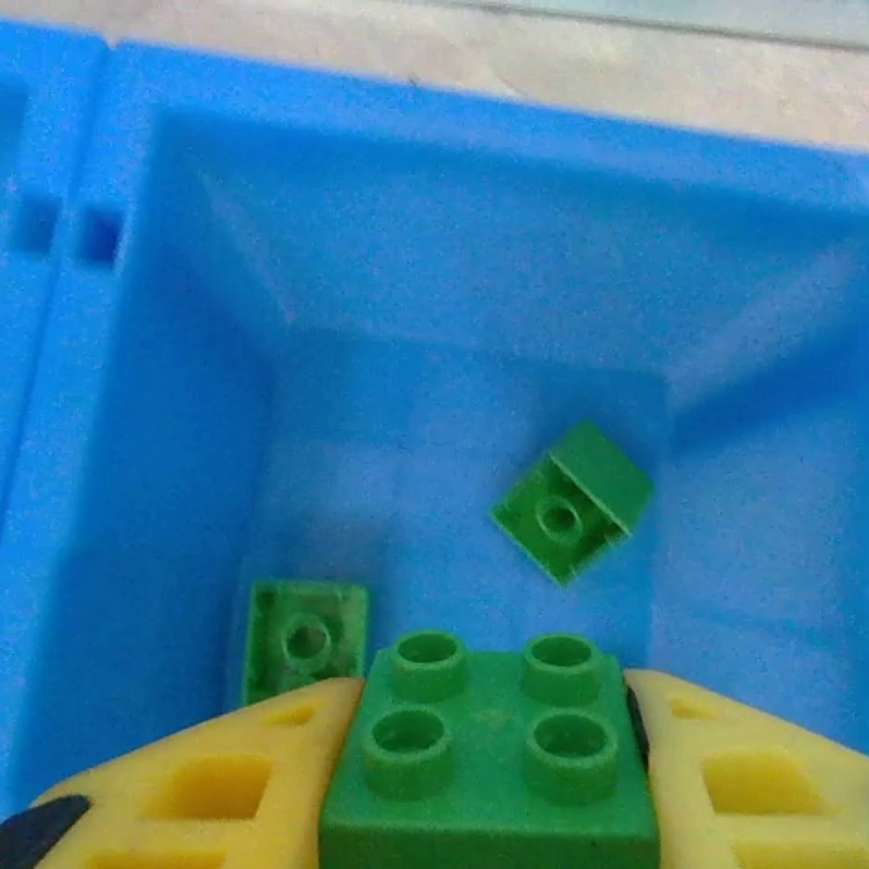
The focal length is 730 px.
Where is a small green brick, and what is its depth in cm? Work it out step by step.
Pixel: (490, 768)
Edge pixels: (341, 758), (639, 758)
Span in the image = 639 − 341 = 298 px
Physical span ≈ 2.9 cm
Distance from the camera = focal length × physical span ÷ span in the image = 730 × 2.9 ÷ 298 = 7.1 cm
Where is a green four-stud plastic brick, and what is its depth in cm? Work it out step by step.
Pixel: (577, 505)
Edge pixels: (528, 554), (624, 457)
Span in the image = √((624 − 528)² + (554 − 457)²) = 136 px
Physical span ≈ 4.0 cm
Distance from the camera = focal length × physical span ÷ span in the image = 730 × 4.0 ÷ 136 = 21.5 cm
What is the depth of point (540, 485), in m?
0.210
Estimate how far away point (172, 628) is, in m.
0.167
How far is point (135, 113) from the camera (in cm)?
12.2
